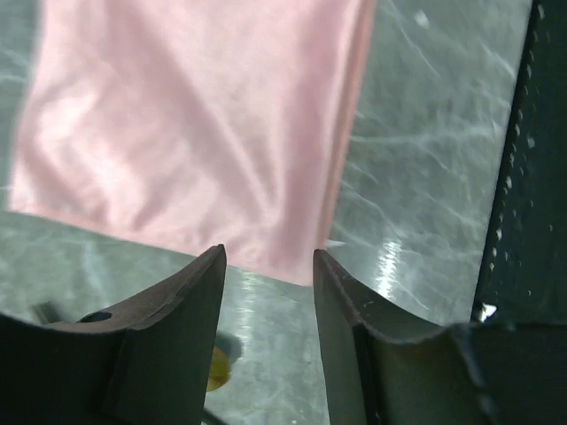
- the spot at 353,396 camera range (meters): 0.064
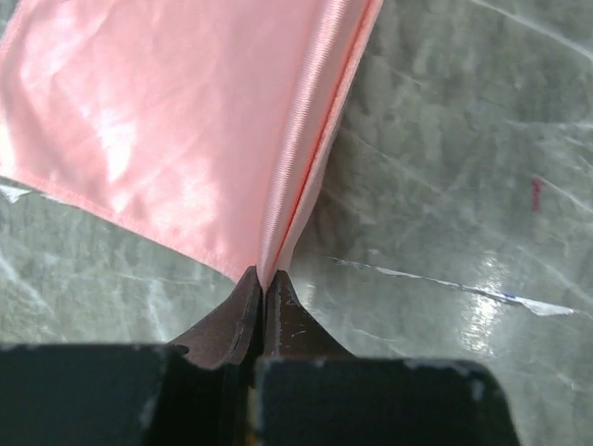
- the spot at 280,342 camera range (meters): 0.080
